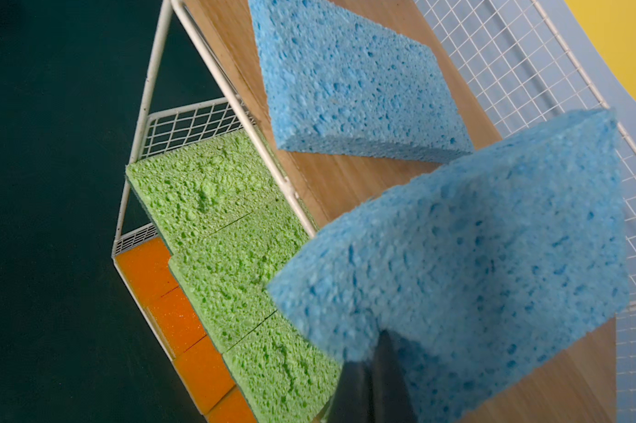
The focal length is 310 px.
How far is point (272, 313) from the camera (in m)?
0.231
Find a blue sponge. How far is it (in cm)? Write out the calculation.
Location: (478, 263)
Endpoints: (336, 358), (619, 174)
Size in the image = sqrt((619 - 336)^2 + (358 - 174)^2) = 338 px
Real size: about 10.6 cm
Distance from the camera = focal length * real size / size in the image = 310 * 10.6 / 338 = 9.7 cm
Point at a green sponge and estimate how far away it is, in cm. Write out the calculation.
Location: (285, 376)
Endpoints: (236, 345), (316, 415)
Size in the image = sqrt((316 - 236)^2 + (415 - 345)^2) = 106 px
Real size: about 7.4 cm
Distance from the camera = focal length * real size / size in the image = 310 * 7.4 / 106 = 21.6 cm
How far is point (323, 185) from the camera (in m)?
0.124
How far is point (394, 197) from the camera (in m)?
0.094
